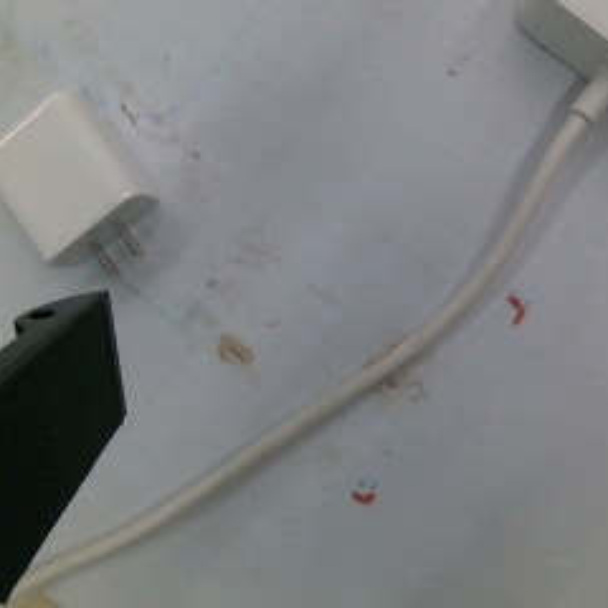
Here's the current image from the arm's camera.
The charger at column 64, row 176 is at a depth of 20.4 cm.
To grasp the charger at column 64, row 176, the gripper must open about 4.8 cm.
